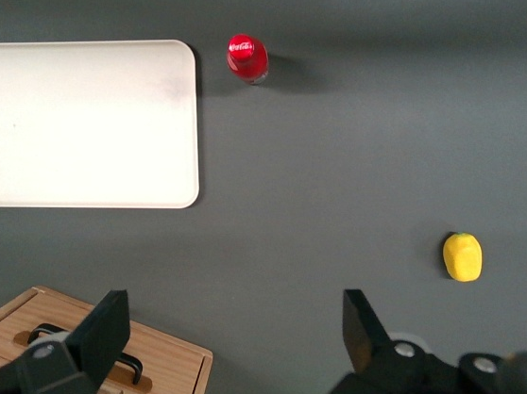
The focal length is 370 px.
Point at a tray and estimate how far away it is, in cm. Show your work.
Position in the image: (80, 123)
Opposite edges: (78, 41), (81, 207)
Apparent size = √((81 − 78)² + (207 − 41)²) = 166 px
True size ≈ 26.9 cm
Depth = focal length × true size ÷ apparent size = 370 × 26.9 ÷ 166 = 60.0 cm
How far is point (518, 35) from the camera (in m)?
0.54
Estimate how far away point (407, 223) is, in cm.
59.5
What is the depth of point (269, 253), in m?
0.61
